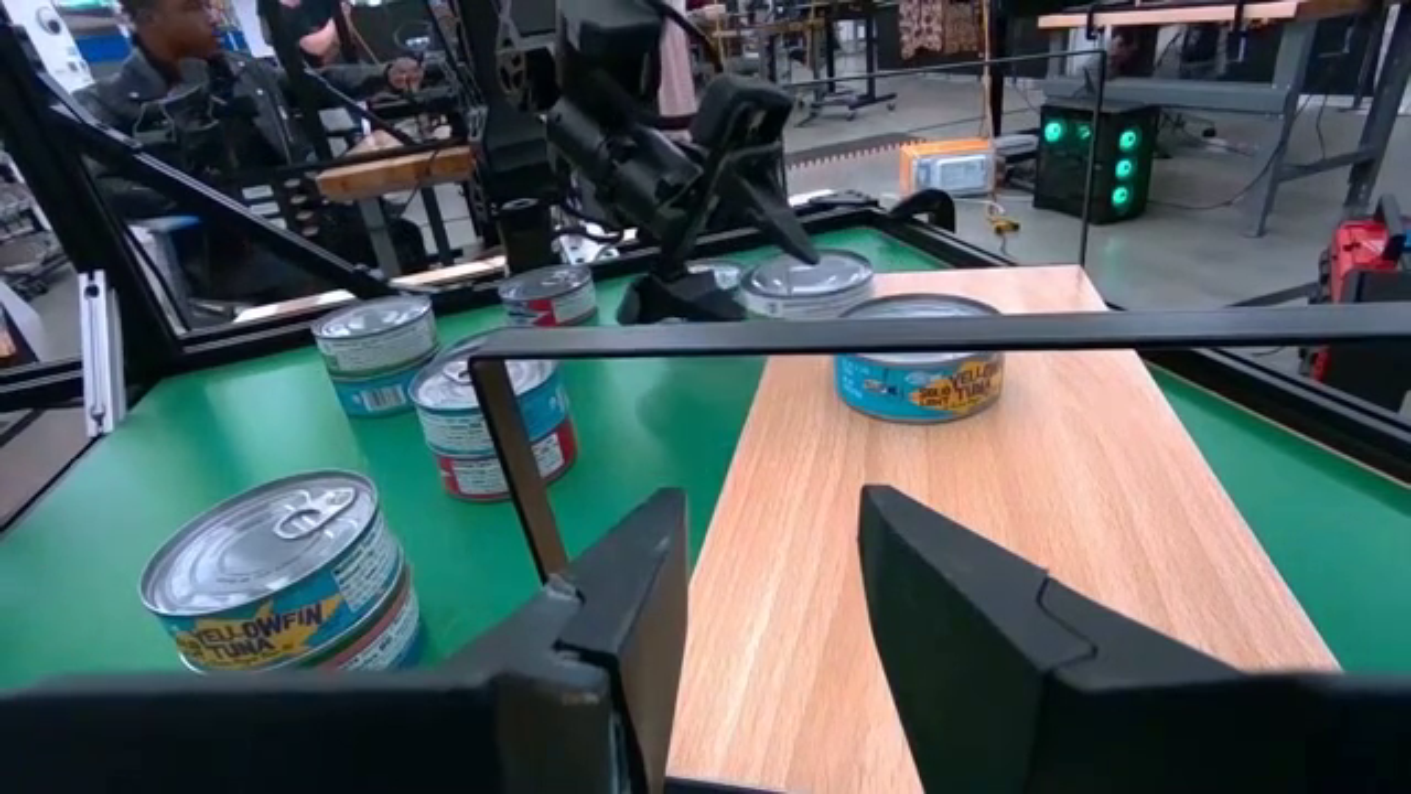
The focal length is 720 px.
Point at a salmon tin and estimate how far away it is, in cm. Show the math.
Position in the image: (545, 296)
Edges: (502, 301), (594, 292)
Size in pixels = sqrt((594 - 502)^2 + (301 - 292)^2) = 92 px
Actual size: about 8.3 cm
Depth = focal length * actual size / size in pixels = 720 * 8.3 / 92 = 65.0 cm
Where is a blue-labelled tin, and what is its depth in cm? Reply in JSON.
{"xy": [375, 395], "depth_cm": 52.9}
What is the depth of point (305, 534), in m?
0.28
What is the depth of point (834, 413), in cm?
35.8
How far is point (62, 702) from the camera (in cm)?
3.5
